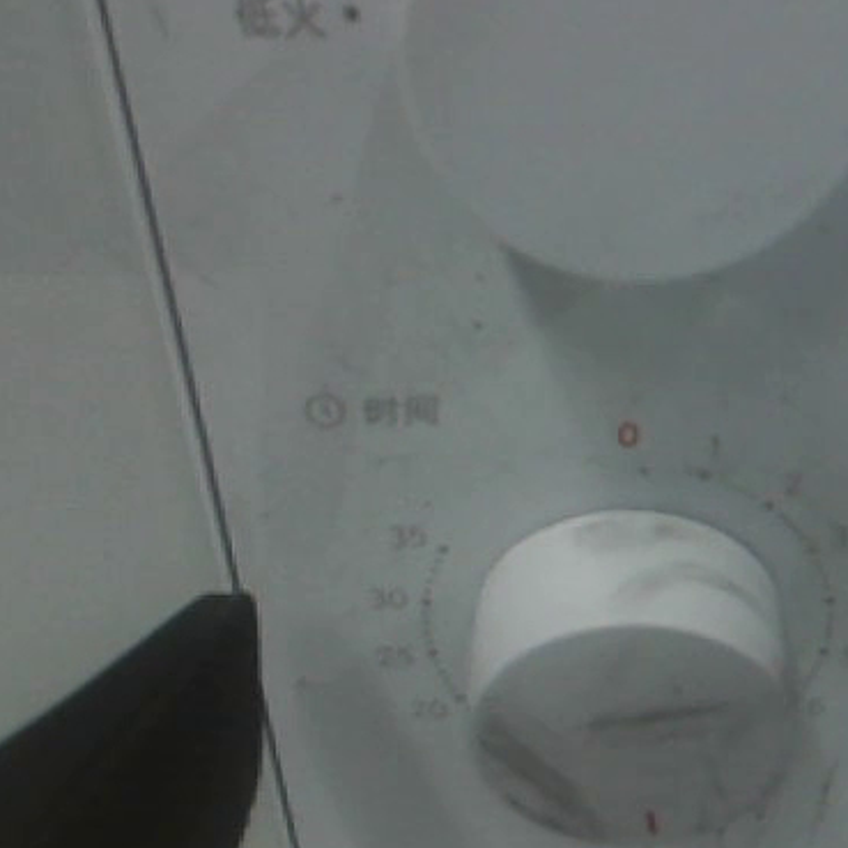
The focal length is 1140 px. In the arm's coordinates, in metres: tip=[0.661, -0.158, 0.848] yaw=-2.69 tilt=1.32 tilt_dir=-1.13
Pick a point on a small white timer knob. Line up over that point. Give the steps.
Small white timer knob: at (628, 660)
Spot straight below the gripper: (582, 672)
Offset right in the picture ≈ 0.005 m
Offset up in the picture ≈ 0.000 m
Picture right, in the arm's axes = (cos(yaw), sin(yaw)) = (cos(-2.69), sin(-2.69)) = (-0.900, -0.436)
Picture up, in the arm's axes = (-sin(yaw), cos(yaw)) = (0.436, -0.900)
Move = offset right × picture right + offset up × picture up = 0.005 × (-0.900, -0.436) + 0.000 × (0.436, -0.900) = (-0.005, -0.002) m
Goal = tip + move = (0.661, -0.158) + (-0.005, -0.002) = (0.656, -0.160) m
Distance to move = √((-0.005)² + (-0.002)²) = 0.005 m
Lined up already (within 0.02 m)? 0.005 < 0.02, so yes
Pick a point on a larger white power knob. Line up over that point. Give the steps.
Larger white power knob: at (640, 60)
Spot straight below the gripper: (582, 672)
Offset right in the picture ≈ 0.003 m
Offset up in the picture ≈ 0.003 m
Picture right, in the arm's axes = (cos(yaw), sin(yaw)) = (cos(-2.69), sin(-2.69)) = (-0.900, -0.436)
Picture up, in the arm's axes = (-sin(yaw), cos(yaw)) = (0.436, -0.900)
Move = offset right × picture right + offset up × picture up = 0.003 × (-0.900, -0.436) + 0.003 × (0.436, -0.900) = (-0.001, -0.004) m
Goal = tip + move = (0.661, -0.158) + (-0.001, -0.004) = (0.660, -0.162) m
Distance to move = √((-0.001)² + (-0.004)²) = 0.004 m
Lined up already (within 0.02 m)? 0.004 < 0.02, so yes
